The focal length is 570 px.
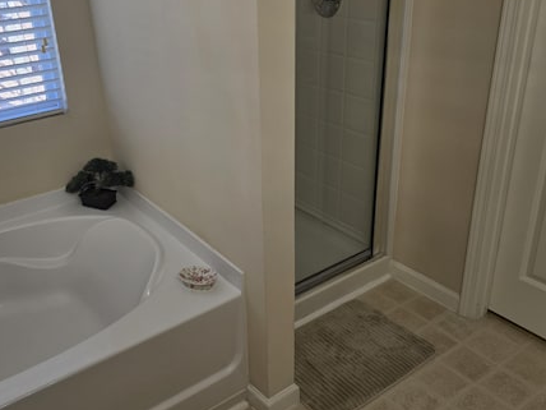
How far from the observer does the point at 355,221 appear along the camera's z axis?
104 inches

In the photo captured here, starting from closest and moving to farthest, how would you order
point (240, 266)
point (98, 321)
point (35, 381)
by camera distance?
point (35, 381) < point (240, 266) < point (98, 321)

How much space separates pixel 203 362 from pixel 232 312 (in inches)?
7.2

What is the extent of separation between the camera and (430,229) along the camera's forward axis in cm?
244

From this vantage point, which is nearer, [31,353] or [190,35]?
[190,35]

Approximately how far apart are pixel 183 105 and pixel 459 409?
4.48 feet

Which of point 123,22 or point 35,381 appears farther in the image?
point 123,22

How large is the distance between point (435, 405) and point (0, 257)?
1.72m

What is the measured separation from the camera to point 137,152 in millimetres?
2317

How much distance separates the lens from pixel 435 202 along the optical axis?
2.37 metres

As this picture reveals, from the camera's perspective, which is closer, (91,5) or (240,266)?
(240,266)

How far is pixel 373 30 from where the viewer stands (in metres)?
2.29

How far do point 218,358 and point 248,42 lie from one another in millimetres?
1018

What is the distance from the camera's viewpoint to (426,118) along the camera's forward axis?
7.44ft

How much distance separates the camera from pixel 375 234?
2.61 metres

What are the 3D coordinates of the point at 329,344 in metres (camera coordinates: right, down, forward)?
(0.22, 0.54, 2.28)

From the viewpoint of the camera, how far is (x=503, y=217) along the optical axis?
2.21 m

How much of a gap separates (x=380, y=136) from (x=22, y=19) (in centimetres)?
151

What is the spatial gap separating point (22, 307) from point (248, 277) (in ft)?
3.56

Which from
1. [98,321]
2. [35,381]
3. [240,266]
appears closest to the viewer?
[35,381]

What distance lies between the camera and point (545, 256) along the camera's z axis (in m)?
2.17

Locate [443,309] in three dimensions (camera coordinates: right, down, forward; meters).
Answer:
(0.70, 0.43, 2.49)

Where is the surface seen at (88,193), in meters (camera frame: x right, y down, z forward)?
(-0.79, -0.05, 2.38)
